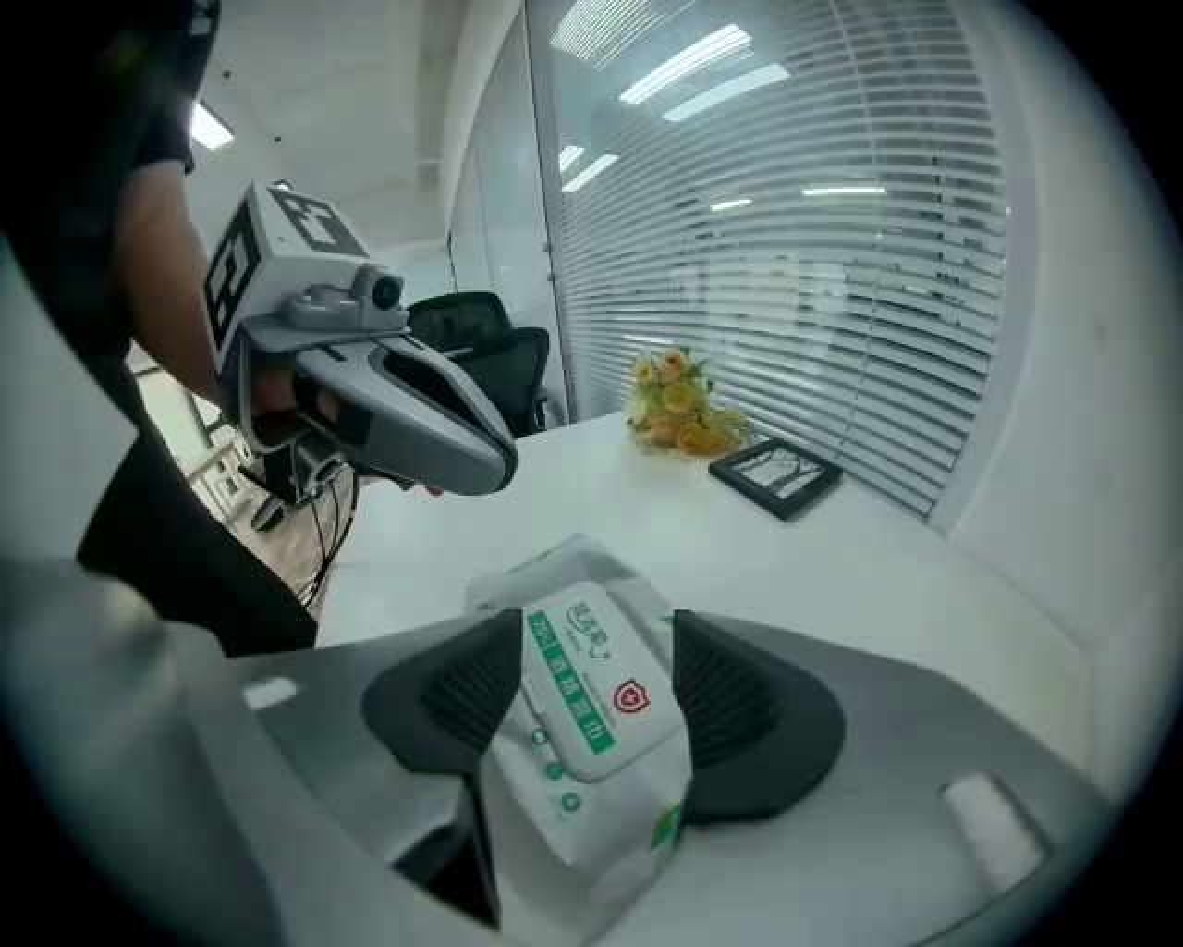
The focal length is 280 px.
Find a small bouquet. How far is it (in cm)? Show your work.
Pixel: (671, 413)
Edges: (684, 452), (693, 362)
Size in the image = sqrt((693 - 684)^2 + (452 - 362)^2) = 90 px
Physical size ≈ 13.3 cm
Depth = focal length * physical size / size in the image = 280 * 13.3 / 90 = 41.4 cm
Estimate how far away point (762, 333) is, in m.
0.396
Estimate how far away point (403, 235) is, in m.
3.097
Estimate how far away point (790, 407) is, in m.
0.401
